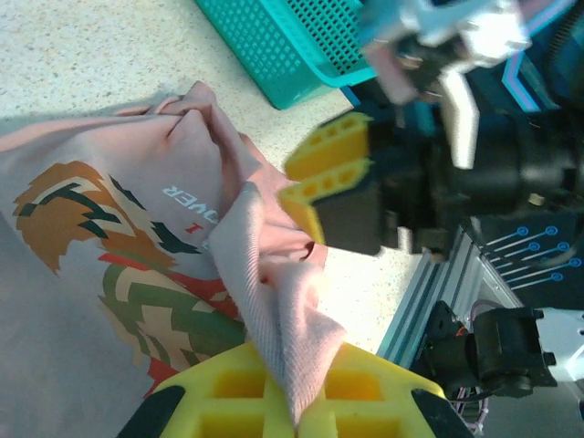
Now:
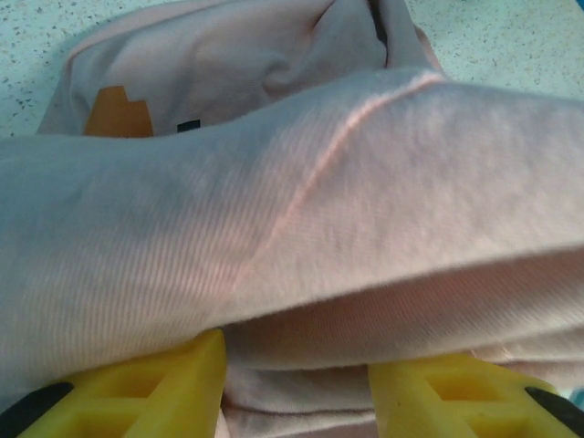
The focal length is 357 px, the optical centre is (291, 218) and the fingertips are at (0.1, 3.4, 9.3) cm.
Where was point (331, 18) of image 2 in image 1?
[182, 133]
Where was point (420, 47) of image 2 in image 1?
[244, 146]
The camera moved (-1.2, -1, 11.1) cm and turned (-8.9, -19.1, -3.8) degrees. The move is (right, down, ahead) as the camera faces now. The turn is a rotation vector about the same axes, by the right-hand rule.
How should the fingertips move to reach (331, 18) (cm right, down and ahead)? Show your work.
Match in image 1: (182, 133)
Lens distortion: small
Without the rotation = (182, 133) rotated by (8.9, 19.1, 3.8) degrees = (310, 73)
Shift in y = 73 − 18 = 55 px
Pixels from centre = 73 − 218 = -145 px
Depth = (focal length × move down − pixels from centre × move ahead) ÷ shift = (357 × (-1) − (-145) × 11.1) ÷ 55 = (-357 − (-1609.5)) ÷ 55 = 1252.5 ÷ 55 = 22.8 cm
Right of the camera ≈ 2.6 cm
Down from the camera ≈ -13.0 cm
From the fingertips = (right, down, depth) − fingertips = (2.6, -13.0, 22.8) − (0.1, 3.4, 9.3) = (2.5, -16.4, 13.5) cm
Would the fingertips close on that exact spot? no
